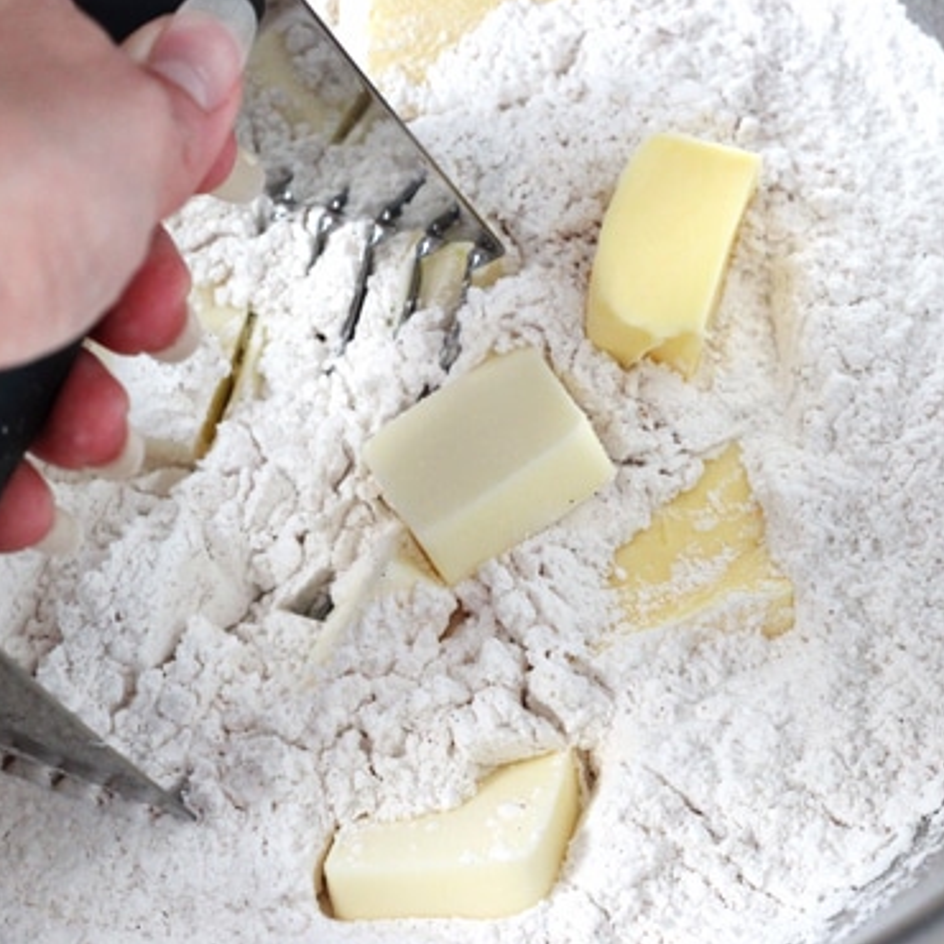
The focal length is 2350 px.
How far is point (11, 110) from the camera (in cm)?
25.3
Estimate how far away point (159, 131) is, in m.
0.261
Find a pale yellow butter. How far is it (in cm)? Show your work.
Position in the image: (463, 850)
Edges: (330, 901), (577, 807)
Apparent size = √((577 - 330)² + (901 - 807)²) = 264 px
Actual size ≈ 3.5 cm
Depth = focal length · actual size / apparent size = 2350 · 3.5 / 264 = 31.2 cm
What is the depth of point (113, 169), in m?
0.258
